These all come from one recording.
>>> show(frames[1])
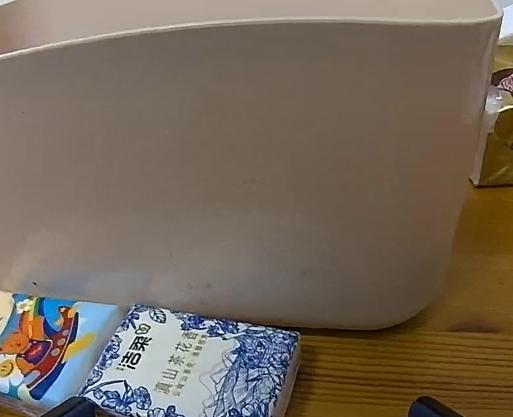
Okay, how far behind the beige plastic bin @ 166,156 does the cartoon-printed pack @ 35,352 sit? 2.9cm
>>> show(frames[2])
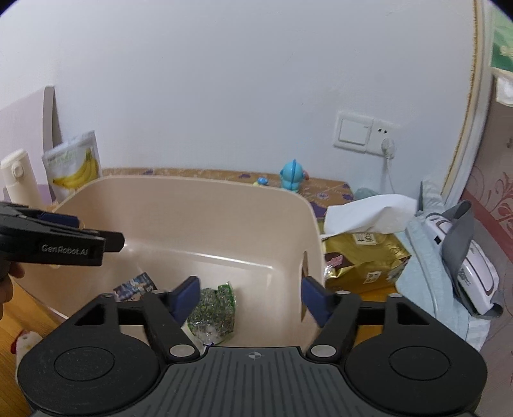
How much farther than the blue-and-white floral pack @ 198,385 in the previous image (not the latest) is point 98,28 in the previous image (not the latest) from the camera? 17.6cm
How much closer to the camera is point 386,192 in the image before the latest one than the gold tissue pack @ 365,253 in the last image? 14.2cm
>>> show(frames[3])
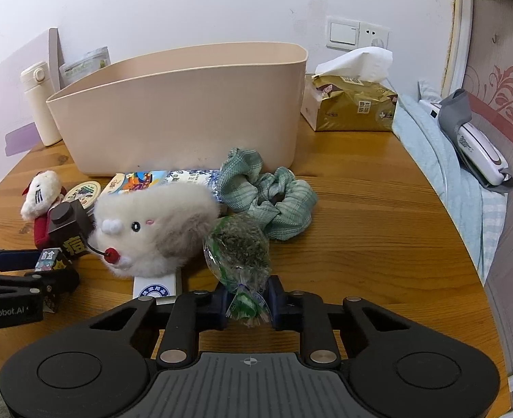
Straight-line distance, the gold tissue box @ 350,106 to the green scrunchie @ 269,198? 20.7cm
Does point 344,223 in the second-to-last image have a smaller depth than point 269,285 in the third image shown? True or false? False
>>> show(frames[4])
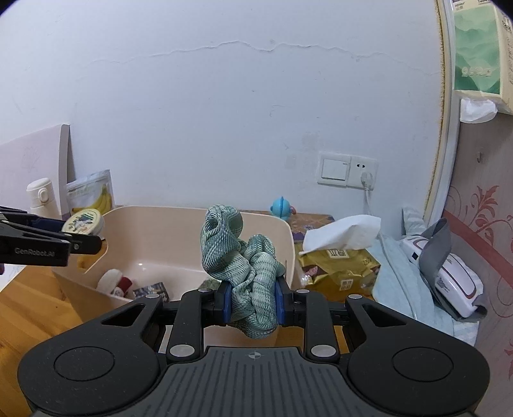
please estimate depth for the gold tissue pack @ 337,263 33.8cm
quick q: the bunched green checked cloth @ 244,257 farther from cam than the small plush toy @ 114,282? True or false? False
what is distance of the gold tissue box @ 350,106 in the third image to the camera 31.5cm
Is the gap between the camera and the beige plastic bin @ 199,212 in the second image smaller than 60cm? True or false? True
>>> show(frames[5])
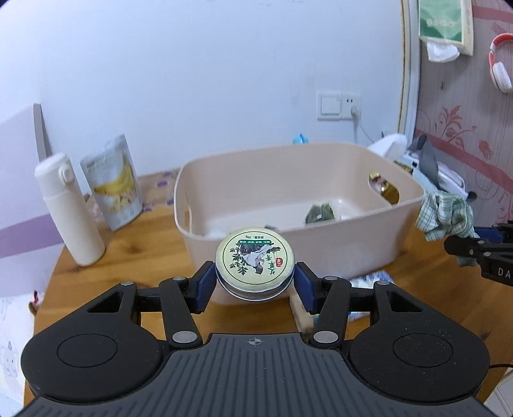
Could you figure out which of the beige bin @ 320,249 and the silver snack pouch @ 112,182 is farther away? The silver snack pouch
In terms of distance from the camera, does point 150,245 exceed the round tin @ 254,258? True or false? True
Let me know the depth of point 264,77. 57.2cm
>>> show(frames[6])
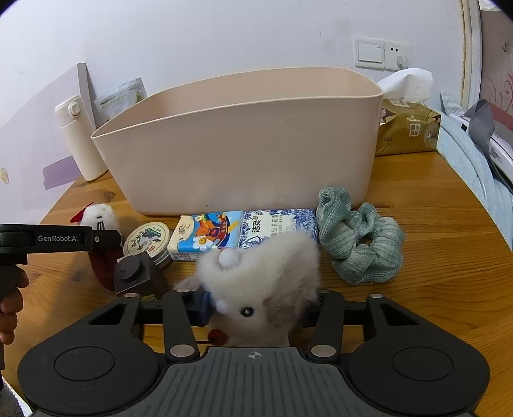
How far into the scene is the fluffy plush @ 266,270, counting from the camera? 10.4cm
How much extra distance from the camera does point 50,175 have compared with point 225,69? 12.1cm
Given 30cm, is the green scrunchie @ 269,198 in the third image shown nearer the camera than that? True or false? True
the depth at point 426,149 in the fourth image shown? 56.6cm
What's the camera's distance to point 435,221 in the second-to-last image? 18.5cm
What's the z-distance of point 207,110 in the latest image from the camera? 15.4cm
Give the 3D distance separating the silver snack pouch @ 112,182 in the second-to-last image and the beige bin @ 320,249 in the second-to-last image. 37.4cm
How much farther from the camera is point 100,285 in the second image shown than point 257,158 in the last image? 9.7cm
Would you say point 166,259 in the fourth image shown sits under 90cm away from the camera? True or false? True
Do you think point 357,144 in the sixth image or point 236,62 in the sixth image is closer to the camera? Point 357,144 in the sixth image
